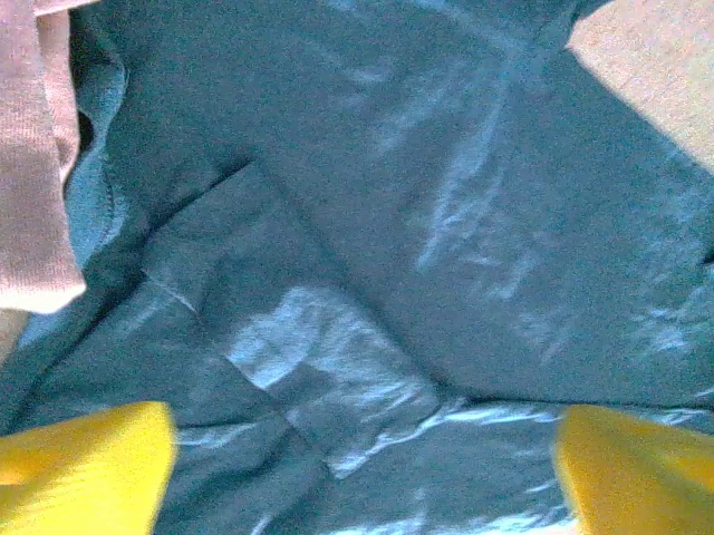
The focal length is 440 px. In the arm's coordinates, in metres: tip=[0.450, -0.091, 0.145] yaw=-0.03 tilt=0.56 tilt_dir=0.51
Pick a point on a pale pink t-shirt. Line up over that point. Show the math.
Pale pink t-shirt: pixel (35, 167)
Going straight down, the gripper lands at: (232, 290)
Error right in the image ~ -0.062 m
Error up in the image ~ 0.055 m
Image right, in the arm's axes = (cos(yaw), sin(yaw)) = (cos(-0.03), sin(-0.03)) = (1.000, -0.030)
Image up, in the arm's axes = (-sin(yaw), cos(yaw)) = (0.030, 1.000)
Move = error right * image right + error up * image up = -0.062 * (1.000, -0.030) + 0.055 * (0.030, 1.000) = (-0.060, 0.057) m
Target = tip + move = (0.450, -0.091) + (-0.060, 0.057) = (0.390, -0.034) m
Distance to move = sqrt((-0.060)**2 + 0.057**2) = 0.083 m
Lined up to begin with (within 0.02 m)? 0.083 >= 0.02, so no
